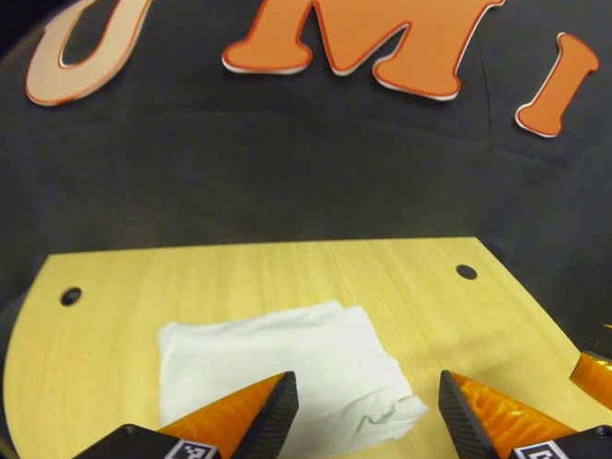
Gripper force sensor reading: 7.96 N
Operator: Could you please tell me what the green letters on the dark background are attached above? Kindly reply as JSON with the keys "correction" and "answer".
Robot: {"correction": "The letters are orange, not green.", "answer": "They are above a light wooden surface."}
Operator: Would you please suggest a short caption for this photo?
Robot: Gripper reaching over a white cloth
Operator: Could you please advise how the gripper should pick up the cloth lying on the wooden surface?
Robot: Please pinch a raised fold or wrinkle of the cloth gently, then lift it slowly.
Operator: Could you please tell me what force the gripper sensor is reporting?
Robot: 7.96 N
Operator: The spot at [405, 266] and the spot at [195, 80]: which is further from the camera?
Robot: spot at [405, 266]
